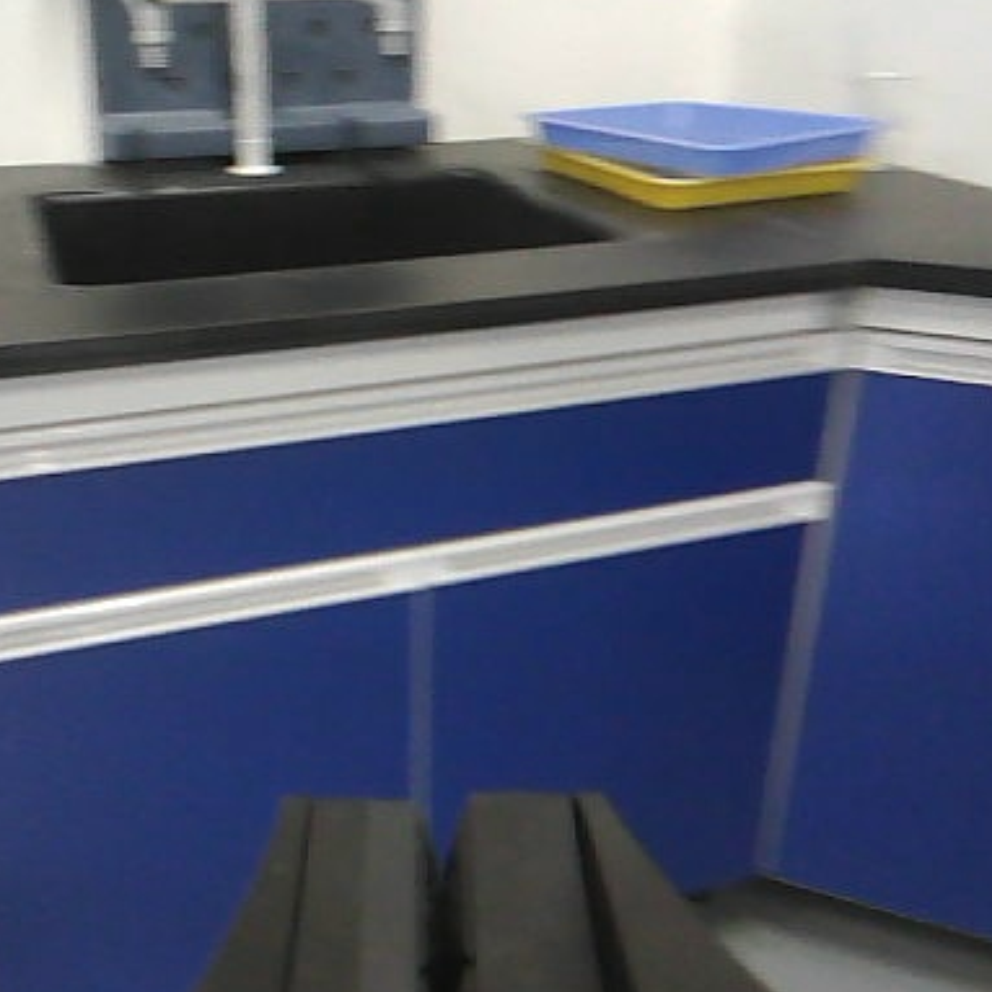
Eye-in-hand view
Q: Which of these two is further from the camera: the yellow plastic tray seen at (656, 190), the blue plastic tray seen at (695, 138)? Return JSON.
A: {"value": "blue plastic tray"}
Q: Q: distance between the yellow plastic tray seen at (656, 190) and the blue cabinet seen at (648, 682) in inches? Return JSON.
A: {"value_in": 18.9}
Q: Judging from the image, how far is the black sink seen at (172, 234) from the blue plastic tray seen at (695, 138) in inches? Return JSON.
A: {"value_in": 23.8}
